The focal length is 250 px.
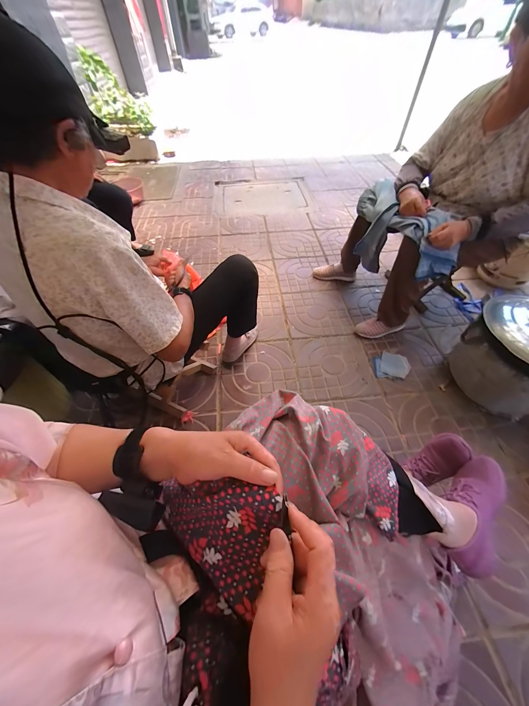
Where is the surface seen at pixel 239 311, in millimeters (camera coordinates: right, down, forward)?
(-82, -137, 830)

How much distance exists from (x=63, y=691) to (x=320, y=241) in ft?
5.971

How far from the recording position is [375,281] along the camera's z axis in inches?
54.18

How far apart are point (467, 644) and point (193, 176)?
9.766 feet

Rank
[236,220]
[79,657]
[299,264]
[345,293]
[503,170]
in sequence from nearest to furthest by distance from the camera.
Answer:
[79,657] → [503,170] → [345,293] → [299,264] → [236,220]

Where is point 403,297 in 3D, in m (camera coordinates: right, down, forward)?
(0.553, -0.219, 1.002)

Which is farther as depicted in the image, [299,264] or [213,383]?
[299,264]

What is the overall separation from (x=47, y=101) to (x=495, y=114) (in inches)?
46.56

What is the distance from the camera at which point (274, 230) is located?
1704 millimetres

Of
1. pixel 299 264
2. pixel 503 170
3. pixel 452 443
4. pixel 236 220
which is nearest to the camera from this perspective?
pixel 452 443

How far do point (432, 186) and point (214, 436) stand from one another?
120.0cm

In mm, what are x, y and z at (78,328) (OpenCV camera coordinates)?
(-379, -50, 514)

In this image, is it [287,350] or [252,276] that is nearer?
[252,276]

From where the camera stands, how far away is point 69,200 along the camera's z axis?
46.5 centimetres

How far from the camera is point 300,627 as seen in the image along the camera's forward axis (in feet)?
0.630

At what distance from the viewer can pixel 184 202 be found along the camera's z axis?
201.9 centimetres

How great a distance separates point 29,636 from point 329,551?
20.2 centimetres

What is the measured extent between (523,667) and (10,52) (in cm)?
156.7

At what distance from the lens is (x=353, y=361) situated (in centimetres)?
106.2

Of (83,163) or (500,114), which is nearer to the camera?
(83,163)

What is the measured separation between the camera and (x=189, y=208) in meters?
1.919

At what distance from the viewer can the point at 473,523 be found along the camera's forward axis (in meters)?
0.510

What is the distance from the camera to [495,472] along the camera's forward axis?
574 mm
